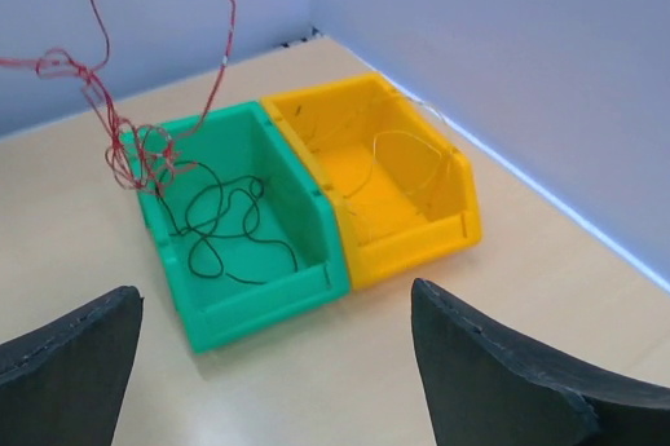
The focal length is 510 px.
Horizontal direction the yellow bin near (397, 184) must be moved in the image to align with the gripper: left.
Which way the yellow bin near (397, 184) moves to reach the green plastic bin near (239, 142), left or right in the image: left.
